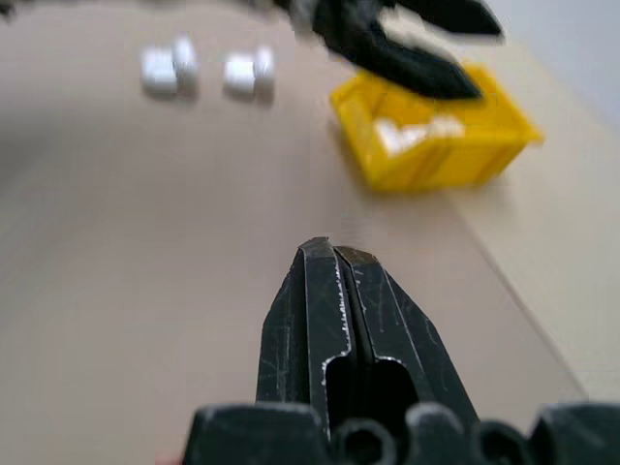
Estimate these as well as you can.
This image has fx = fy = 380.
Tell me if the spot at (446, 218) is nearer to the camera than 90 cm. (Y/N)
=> Y
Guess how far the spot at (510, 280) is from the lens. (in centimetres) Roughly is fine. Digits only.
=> 36
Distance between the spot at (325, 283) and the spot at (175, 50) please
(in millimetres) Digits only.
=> 446
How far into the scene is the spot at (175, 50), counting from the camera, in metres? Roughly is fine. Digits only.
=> 0.43
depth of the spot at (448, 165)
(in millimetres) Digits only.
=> 349
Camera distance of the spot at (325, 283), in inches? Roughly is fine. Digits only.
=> 3
